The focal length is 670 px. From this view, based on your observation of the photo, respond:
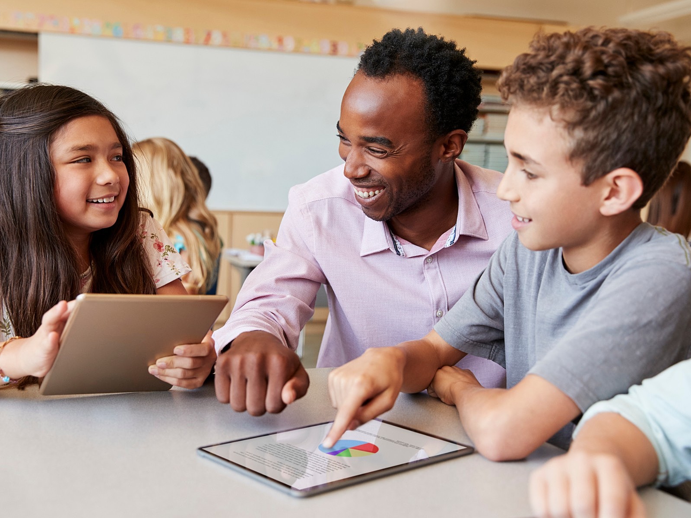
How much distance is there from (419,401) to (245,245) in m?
4.85

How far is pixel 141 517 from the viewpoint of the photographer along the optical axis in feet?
1.98

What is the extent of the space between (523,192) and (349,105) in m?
0.63

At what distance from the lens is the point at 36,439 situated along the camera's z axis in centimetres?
80

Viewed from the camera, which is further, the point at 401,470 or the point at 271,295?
the point at 271,295

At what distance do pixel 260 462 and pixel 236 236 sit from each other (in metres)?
5.11

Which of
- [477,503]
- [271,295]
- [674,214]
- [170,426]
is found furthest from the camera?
[674,214]

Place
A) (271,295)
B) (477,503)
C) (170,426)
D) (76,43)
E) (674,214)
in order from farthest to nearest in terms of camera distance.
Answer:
(76,43) > (674,214) > (271,295) > (170,426) > (477,503)

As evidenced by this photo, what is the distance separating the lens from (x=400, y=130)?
145 centimetres

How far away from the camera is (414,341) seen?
3.67 ft

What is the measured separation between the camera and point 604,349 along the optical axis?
0.78m

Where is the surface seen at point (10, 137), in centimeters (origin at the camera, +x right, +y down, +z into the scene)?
(-67, -24, 133)

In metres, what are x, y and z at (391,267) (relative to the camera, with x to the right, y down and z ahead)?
(0.11, 0.02, 1.52)

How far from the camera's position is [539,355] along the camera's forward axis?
1020 millimetres

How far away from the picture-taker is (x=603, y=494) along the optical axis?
56 centimetres

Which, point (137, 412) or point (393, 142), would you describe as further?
point (393, 142)

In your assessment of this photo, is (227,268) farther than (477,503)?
Yes

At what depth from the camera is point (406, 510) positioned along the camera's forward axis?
64 centimetres

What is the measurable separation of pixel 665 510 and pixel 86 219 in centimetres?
112

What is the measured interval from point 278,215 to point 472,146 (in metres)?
1.91

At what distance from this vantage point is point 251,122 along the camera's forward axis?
5.68 meters

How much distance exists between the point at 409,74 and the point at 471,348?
2.13 feet

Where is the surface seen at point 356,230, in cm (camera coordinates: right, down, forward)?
(2, -7, 154)
